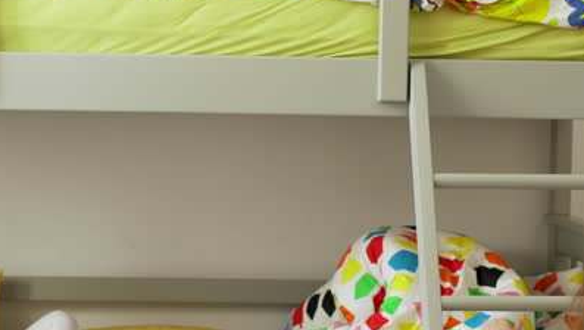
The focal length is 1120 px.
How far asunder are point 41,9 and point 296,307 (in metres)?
1.21

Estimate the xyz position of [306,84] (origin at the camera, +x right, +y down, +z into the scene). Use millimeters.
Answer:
(30, -169, 2360)

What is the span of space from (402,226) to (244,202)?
439 mm

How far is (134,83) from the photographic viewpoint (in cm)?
232

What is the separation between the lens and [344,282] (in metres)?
2.80

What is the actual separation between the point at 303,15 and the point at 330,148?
85cm

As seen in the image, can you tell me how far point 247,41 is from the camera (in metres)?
2.36

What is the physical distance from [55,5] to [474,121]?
1.37 m

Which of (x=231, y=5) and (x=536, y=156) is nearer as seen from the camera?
(x=231, y=5)

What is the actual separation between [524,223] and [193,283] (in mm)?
957

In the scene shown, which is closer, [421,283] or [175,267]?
[421,283]

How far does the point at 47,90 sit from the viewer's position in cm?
231

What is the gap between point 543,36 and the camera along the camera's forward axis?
96.1 inches

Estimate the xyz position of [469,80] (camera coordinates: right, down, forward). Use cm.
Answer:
(38, -18, 242)

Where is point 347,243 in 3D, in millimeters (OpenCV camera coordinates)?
(156, 222, 3199)

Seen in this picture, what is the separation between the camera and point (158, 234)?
3131 mm

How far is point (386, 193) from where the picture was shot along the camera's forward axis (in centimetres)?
320

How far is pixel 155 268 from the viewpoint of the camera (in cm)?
314

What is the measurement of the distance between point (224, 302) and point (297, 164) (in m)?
0.44

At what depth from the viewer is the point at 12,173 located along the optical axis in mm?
3076

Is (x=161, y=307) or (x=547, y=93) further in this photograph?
(x=161, y=307)
